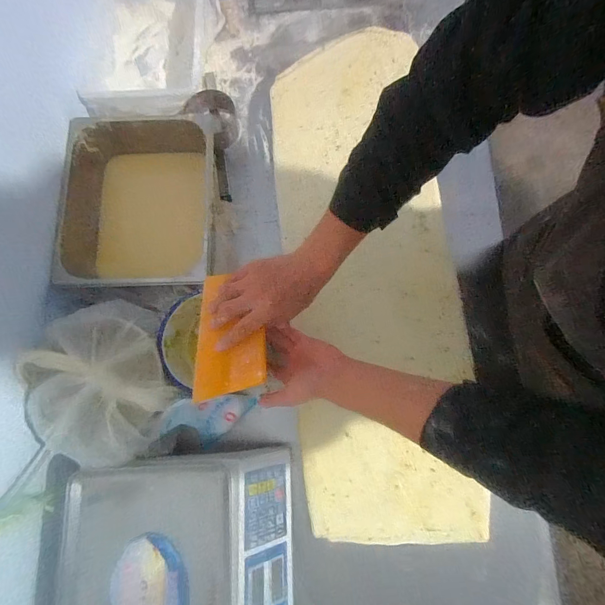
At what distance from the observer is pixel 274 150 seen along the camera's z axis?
0.704m

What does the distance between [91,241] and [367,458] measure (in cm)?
66.4

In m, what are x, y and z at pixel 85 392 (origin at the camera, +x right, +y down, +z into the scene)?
(-0.301, 0.125, 0.467)

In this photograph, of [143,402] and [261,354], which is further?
[143,402]

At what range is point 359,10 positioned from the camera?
2.584 ft

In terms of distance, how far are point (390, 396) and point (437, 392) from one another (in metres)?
0.054

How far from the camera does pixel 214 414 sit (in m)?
0.554

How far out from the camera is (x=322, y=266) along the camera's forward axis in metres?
0.470

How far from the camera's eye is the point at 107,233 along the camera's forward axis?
701 mm

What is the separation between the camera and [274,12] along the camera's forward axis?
2.612 feet

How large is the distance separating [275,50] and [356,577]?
110.5 cm

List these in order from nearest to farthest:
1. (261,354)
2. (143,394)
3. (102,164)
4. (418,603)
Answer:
(261,354) < (143,394) < (418,603) < (102,164)

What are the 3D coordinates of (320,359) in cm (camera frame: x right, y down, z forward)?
(2.5, 7.8, 46.3)

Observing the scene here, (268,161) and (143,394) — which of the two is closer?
(143,394)

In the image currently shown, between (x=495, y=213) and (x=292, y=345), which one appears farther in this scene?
(x=495, y=213)

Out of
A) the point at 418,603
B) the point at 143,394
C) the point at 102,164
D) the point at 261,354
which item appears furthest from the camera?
the point at 102,164

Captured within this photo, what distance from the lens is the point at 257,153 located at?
0.715 metres

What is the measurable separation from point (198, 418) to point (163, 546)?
6.89 inches

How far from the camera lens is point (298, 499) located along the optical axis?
2.300 ft

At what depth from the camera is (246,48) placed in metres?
0.767

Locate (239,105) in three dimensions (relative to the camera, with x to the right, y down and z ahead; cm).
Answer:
(-13.7, -43.0, 73.4)

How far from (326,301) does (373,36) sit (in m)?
0.622

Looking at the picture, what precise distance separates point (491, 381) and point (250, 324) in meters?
0.434
